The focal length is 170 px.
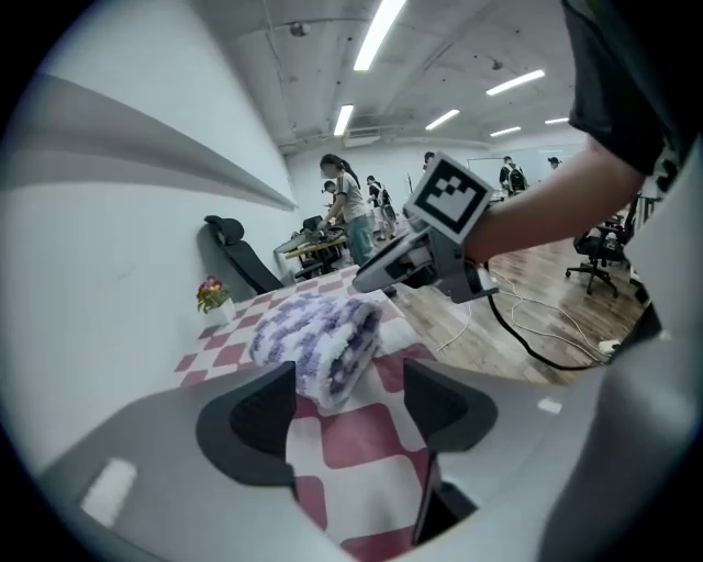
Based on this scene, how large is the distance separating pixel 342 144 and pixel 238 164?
4598 millimetres

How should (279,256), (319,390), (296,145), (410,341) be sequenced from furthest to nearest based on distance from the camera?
1. (296,145)
2. (279,256)
3. (410,341)
4. (319,390)

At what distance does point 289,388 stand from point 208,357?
0.431 m

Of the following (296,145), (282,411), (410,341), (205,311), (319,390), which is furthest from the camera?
(296,145)

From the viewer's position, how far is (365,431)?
0.470 ft

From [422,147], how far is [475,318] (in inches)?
234.82

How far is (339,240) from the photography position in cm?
157.0

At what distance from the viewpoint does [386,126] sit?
349.7 cm

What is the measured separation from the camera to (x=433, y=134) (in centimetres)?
396.0

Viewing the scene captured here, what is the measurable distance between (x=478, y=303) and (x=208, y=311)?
1.795 m

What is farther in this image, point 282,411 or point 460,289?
point 460,289

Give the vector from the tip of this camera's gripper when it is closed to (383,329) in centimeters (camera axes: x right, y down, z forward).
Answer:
(5.3, 3.8, 18.0)

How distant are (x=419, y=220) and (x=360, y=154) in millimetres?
5543

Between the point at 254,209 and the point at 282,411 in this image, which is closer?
the point at 282,411

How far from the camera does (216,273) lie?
27.17 inches

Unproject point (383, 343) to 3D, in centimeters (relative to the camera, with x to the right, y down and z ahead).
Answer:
(5.6, 10.5, 26.0)

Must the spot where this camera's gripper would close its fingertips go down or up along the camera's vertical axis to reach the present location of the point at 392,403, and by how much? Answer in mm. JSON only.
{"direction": "down", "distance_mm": 94}

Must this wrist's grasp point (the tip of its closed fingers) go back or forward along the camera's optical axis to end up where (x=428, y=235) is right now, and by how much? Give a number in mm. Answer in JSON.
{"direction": "forward", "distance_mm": 40}

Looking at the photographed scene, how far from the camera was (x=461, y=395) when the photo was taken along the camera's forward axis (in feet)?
0.146

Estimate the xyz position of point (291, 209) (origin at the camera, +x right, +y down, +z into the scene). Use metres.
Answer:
(-1.407, -1.709, 3.707)

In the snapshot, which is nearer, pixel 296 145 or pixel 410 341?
pixel 410 341

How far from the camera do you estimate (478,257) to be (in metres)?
0.159

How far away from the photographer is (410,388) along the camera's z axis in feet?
0.254

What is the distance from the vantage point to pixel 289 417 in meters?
0.070

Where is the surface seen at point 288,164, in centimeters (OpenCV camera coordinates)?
(-176.2, -331.8, 402.5)

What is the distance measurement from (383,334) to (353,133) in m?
5.256

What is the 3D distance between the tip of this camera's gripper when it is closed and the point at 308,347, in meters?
0.096
